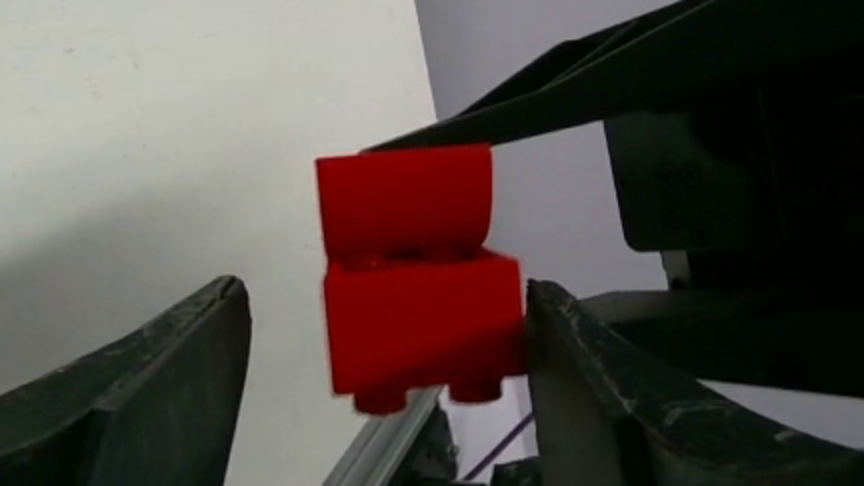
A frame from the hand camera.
**How far are you from the red lego at (421, 301)? Measure from the fingertips. [inches] Leave out the unit.**
1.0

